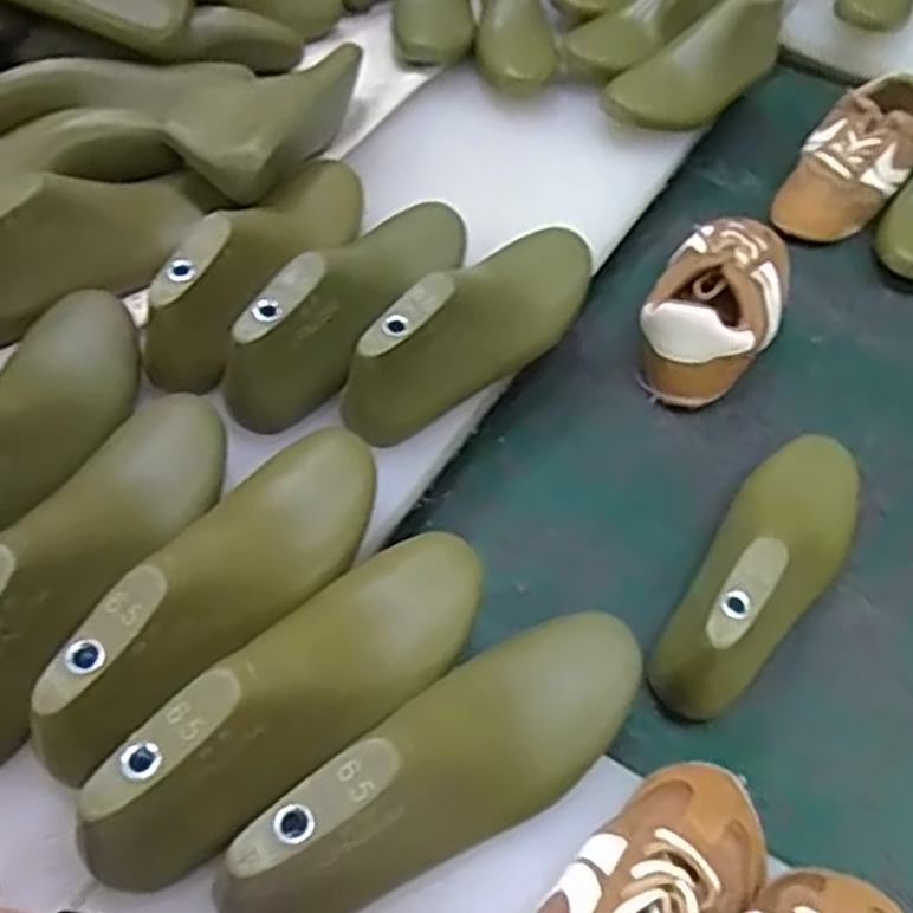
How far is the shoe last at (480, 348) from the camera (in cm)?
63.0
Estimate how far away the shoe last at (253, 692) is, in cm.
45.0
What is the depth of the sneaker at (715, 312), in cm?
74.8
